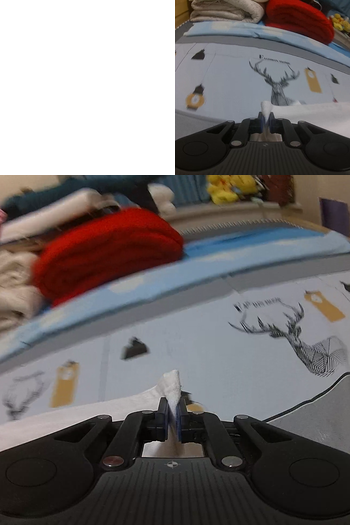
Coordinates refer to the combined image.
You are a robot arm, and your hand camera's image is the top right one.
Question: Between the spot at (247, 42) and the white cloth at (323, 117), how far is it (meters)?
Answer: 0.406

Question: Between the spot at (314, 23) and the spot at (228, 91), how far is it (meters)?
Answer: 0.675

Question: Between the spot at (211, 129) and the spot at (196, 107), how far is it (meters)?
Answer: 0.176

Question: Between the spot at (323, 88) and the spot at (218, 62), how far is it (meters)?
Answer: 0.395

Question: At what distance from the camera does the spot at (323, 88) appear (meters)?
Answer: 0.336

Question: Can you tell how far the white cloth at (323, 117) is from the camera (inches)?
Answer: 9.5

